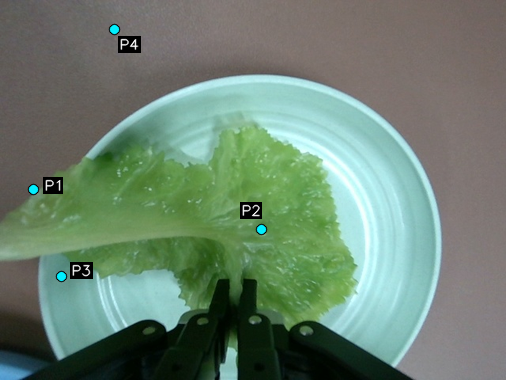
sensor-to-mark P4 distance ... 140 mm
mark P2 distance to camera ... 147 mm
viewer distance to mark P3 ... 135 mm
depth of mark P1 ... 148 mm
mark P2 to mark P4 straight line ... 115 mm
